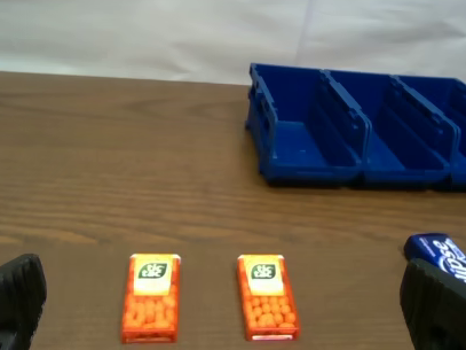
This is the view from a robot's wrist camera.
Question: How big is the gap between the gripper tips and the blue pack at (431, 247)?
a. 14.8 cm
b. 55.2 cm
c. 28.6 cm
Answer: c. 28.6 cm

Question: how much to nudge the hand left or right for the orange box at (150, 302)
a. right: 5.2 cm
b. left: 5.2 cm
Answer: b. left: 5.2 cm

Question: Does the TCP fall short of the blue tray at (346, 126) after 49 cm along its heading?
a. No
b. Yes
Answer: a. No

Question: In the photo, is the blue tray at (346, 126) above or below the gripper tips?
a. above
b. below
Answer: a. above

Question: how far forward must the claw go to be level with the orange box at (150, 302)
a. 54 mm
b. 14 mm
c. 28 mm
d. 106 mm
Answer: d. 106 mm

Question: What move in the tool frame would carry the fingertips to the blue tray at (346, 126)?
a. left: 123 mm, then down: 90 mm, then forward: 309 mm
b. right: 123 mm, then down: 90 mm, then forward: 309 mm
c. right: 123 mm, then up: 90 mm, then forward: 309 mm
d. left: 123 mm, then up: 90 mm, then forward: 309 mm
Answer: b. right: 123 mm, then down: 90 mm, then forward: 309 mm

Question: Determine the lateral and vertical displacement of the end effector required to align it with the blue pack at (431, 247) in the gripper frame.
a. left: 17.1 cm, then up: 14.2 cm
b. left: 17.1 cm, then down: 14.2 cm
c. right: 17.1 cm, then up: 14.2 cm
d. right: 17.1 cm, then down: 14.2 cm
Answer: d. right: 17.1 cm, then down: 14.2 cm

